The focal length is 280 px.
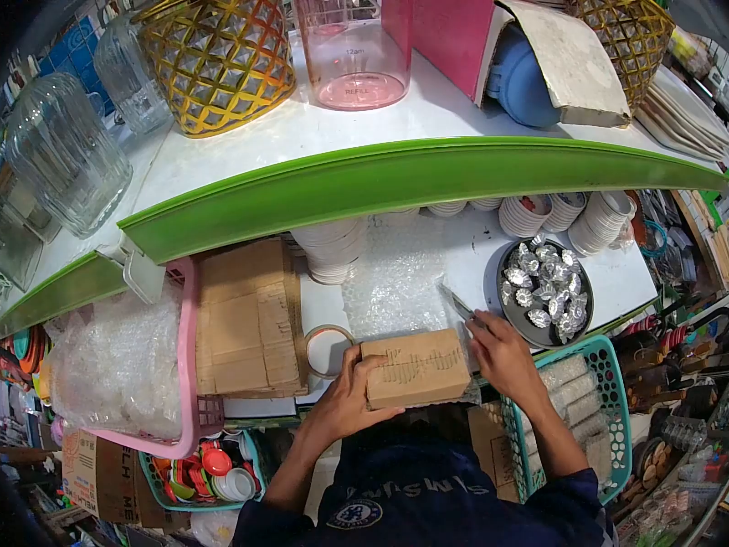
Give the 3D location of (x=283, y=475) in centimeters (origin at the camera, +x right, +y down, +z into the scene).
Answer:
(-12.5, 29.9, 32.3)

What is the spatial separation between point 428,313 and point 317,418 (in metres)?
0.239

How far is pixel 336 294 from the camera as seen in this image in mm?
485

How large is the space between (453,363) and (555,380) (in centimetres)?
40.9

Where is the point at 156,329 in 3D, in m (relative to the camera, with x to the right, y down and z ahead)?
(-0.300, 0.081, 0.314)

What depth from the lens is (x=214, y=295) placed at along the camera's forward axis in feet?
1.163

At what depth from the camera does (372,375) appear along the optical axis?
334mm

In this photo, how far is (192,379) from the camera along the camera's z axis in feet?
0.984

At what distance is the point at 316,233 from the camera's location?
38.7 centimetres

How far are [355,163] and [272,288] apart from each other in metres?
0.265

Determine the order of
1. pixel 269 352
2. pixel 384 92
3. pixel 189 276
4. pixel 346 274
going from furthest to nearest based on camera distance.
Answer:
pixel 346 274 > pixel 189 276 > pixel 269 352 > pixel 384 92

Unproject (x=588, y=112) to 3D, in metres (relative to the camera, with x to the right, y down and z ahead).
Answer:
(0.112, -0.082, 0.088)

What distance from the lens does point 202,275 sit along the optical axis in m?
0.389

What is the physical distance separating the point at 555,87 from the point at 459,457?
1.920ft

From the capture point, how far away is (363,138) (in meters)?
0.131

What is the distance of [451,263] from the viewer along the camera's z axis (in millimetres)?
489

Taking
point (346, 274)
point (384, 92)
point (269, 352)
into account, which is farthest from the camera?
point (346, 274)

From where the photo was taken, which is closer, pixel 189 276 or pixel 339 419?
pixel 339 419

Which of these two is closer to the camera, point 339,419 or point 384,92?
point 384,92

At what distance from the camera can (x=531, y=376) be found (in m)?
0.323

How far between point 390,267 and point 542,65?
1.220 feet

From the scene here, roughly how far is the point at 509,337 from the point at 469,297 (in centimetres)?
11.6
